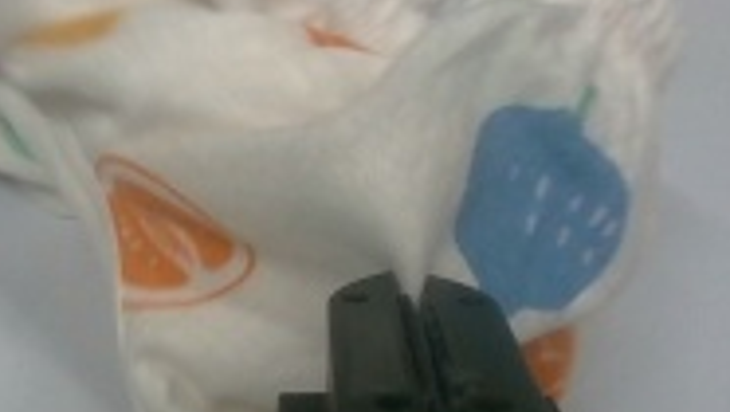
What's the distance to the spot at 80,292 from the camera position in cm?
It's 15.8 centimeters away.
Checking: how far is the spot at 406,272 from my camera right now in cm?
Close to 10.3 centimeters.
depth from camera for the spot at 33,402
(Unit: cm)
Approximately 14.4 centimeters.
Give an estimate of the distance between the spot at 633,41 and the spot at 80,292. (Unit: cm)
Looks like 10.5 centimeters.
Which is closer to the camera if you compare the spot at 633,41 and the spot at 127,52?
That's the spot at 127,52.
